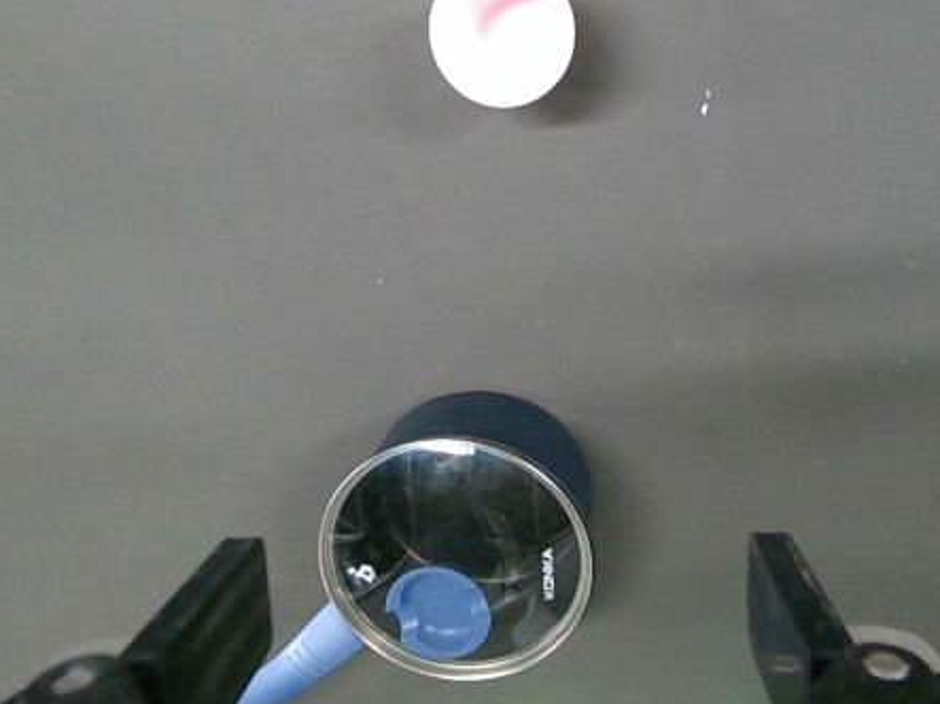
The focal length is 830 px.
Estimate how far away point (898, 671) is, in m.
0.10
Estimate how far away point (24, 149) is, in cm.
54.1
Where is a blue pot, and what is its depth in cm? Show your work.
Position in the image: (459, 556)
Edge pixels: (457, 393), (457, 677)
Span in the image = 677 - 393 = 284 px
Actual span: about 17.4 cm
Distance from the camera = focal length * actual span / span in the image = 830 * 17.4 / 284 = 50.9 cm
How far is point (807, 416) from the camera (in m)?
0.55
